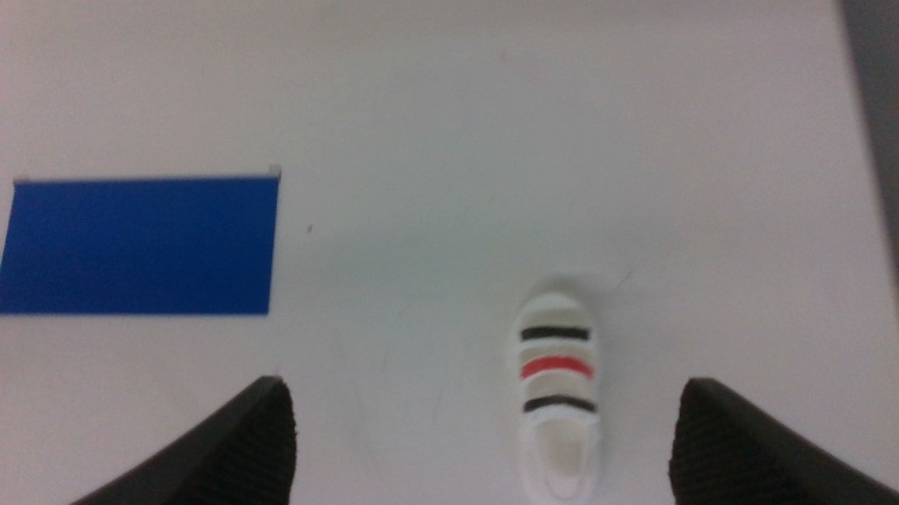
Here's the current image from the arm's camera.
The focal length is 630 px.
Find the left/right offset of the shoe relative to the tips of the gripper. Answer in m. Number only. Use signs: + is left.
=> -0.058
Given the gripper's current pointing direction, how far ahead of the fingertips is the shoe in m? Number only.
=> 0.223
